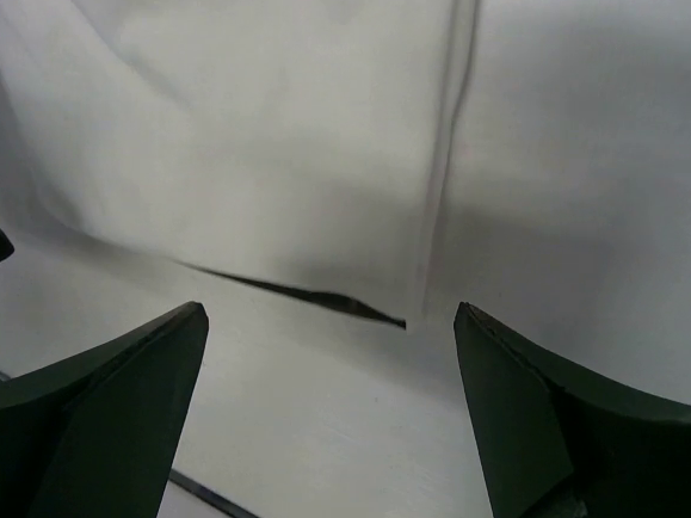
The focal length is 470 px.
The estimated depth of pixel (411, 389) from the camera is 8.6 in.
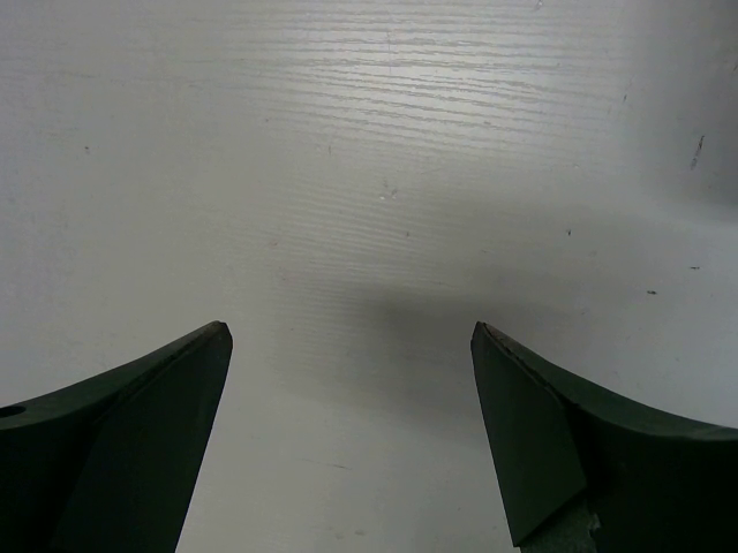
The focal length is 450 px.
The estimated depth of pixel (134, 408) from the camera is 3.5 in.
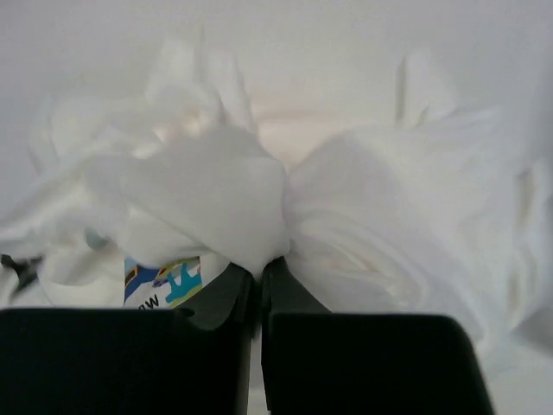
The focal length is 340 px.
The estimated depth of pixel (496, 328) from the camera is 12.4 in.
